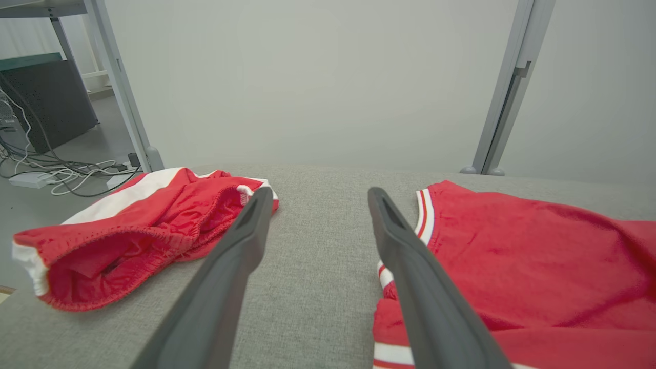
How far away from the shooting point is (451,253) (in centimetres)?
22.2

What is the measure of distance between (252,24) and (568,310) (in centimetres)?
71.1

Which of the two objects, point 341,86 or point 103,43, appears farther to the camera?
point 103,43

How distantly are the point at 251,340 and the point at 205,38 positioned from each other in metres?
0.69

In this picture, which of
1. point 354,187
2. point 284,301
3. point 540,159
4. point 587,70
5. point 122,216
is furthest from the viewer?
point 540,159

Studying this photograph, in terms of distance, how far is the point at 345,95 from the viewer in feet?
2.07

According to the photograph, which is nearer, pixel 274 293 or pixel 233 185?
pixel 274 293

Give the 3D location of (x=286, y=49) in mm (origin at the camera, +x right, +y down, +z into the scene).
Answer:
(-101, -311, 601)

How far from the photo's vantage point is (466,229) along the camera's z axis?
244mm

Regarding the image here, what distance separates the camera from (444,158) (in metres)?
0.67

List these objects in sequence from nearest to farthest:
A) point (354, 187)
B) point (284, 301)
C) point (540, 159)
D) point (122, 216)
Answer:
point (284, 301), point (122, 216), point (354, 187), point (540, 159)

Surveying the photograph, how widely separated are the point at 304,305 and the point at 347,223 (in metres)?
0.10

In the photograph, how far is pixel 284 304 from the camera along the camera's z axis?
19.3 centimetres

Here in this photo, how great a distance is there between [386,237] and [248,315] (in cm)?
15.7

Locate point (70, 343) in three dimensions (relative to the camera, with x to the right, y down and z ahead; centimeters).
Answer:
(-19.1, 12.3, 17.2)

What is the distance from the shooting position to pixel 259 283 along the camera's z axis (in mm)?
210

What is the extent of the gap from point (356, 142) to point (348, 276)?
511 millimetres

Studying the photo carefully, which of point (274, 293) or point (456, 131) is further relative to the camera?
point (456, 131)

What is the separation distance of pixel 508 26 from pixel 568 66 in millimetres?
165

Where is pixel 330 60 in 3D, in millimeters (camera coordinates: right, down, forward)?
(7, -281, 595)

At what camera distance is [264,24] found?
0.58 meters

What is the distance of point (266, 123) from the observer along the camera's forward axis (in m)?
0.71

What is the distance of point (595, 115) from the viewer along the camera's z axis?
55.1 cm
